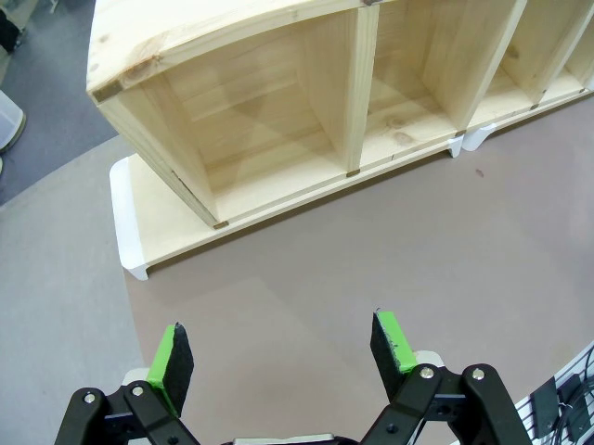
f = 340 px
The distance between the lens and the spot at pixel [20, 136] is 177.6 cm.
The distance from the camera to the spot at pixel [367, 146] is 45.5 cm.
Along the camera's viewing axis, the spot at pixel [527, 98] is 46.0 cm out.
